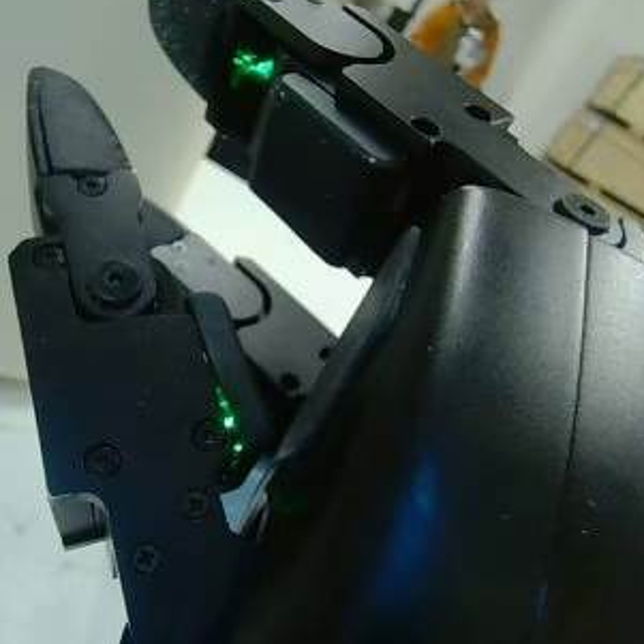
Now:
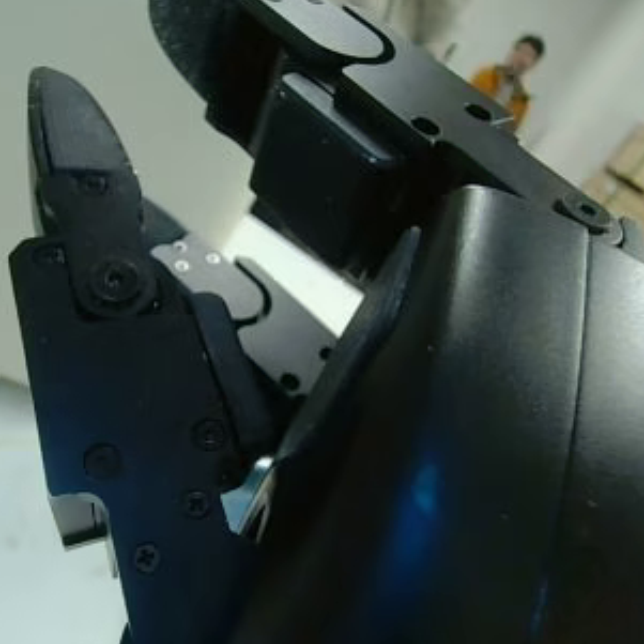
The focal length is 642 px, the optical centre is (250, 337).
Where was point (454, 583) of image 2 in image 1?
on the gripper
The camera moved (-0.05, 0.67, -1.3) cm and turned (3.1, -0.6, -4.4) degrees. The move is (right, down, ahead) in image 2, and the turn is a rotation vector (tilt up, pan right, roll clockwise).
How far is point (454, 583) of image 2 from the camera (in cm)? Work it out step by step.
Same point in image 1: it moves with the camera, so can't triangulate
Depth by eye ≈ 4.7 cm
